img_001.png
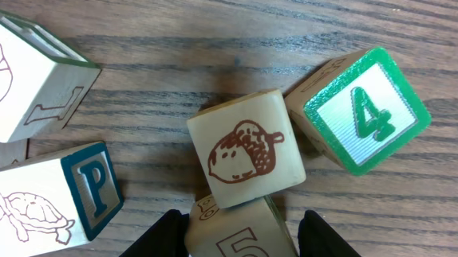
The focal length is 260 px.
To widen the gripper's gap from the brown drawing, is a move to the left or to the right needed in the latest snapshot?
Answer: right
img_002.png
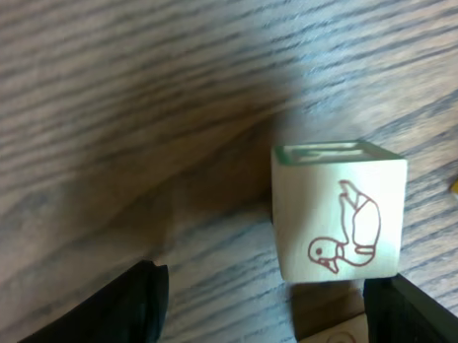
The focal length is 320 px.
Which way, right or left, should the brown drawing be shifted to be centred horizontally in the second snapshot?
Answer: left
